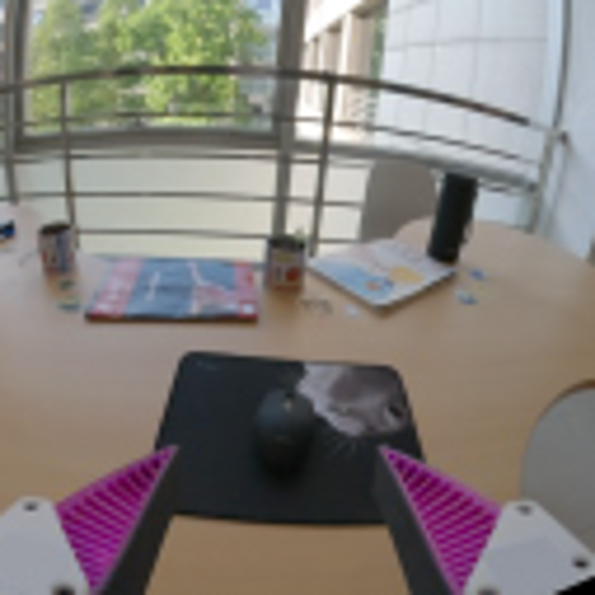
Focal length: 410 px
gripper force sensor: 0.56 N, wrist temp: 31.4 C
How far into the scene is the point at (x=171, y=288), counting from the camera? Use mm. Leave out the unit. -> 677
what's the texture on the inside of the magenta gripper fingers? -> Parallel ribs or slats
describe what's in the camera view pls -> A two-fingered gripper points at a dark mouse on a black mat on a wooden table, with patterned cups, a laptop with stickers and a dark bottle behind it, near a railing and windows.
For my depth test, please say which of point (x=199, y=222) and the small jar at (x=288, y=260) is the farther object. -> point (x=199, y=222)
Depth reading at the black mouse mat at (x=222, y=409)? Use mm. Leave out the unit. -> 462
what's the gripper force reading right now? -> The gripper force reads 0.56 N.
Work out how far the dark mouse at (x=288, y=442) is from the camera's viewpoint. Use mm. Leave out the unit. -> 393
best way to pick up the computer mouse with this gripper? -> Grip its sides gently
